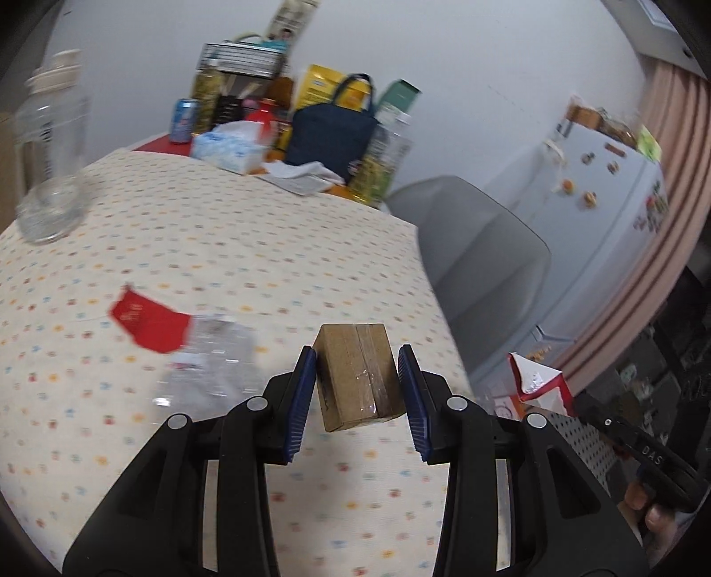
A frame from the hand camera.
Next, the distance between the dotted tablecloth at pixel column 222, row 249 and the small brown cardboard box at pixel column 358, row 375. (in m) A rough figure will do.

Around 0.26 meters.

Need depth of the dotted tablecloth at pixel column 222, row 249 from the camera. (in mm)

Maybe 298 millimeters.

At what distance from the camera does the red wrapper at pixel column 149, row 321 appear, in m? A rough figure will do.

Roughly 0.18 meters.

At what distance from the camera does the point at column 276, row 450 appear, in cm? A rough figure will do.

Roughly 6 centimeters from the viewpoint.

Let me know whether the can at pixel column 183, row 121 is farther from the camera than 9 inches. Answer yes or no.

yes

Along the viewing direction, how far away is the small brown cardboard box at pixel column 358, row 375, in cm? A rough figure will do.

The small brown cardboard box at pixel column 358, row 375 sits about 11 centimeters away.

